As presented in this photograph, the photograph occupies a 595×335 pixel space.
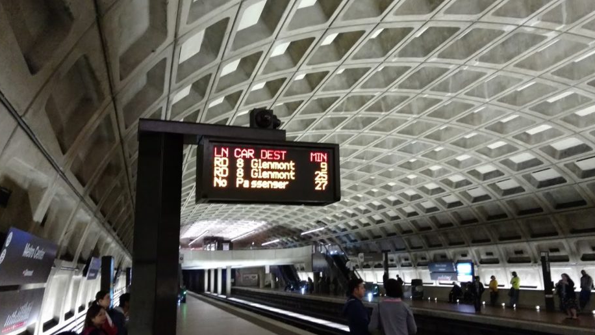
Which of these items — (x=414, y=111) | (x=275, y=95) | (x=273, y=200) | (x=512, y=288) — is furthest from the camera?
(x=512, y=288)

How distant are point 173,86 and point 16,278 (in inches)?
189

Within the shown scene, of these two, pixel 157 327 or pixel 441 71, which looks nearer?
pixel 157 327

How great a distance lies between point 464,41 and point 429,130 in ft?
22.8

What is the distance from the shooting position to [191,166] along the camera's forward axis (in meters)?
20.2

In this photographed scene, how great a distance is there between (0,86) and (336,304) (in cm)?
2556

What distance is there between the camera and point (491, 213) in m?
26.6

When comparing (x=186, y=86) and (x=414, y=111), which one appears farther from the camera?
(x=414, y=111)

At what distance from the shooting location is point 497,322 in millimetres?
14400

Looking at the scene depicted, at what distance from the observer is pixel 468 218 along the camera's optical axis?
28.2 m

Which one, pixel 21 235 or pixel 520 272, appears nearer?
pixel 21 235

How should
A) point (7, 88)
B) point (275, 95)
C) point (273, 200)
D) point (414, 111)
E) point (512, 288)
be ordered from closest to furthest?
point (7, 88)
point (273, 200)
point (275, 95)
point (414, 111)
point (512, 288)

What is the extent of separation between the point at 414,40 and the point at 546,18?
331 centimetres

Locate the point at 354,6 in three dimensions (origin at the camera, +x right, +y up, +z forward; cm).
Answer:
(130, 367, 987)

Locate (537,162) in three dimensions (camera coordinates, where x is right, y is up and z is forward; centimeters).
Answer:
(1180, 26, 2111)

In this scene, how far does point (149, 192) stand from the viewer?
5.49 m

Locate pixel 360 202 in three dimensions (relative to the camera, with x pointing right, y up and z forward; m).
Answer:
(4.77, -2.66, 32.83)

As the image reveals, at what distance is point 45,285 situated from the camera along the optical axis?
9003 millimetres

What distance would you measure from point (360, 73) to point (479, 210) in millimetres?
17353

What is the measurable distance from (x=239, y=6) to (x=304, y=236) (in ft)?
145

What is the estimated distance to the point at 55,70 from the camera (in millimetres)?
5341

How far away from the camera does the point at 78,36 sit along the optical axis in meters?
5.35

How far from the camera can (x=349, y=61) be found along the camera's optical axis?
12.0 metres
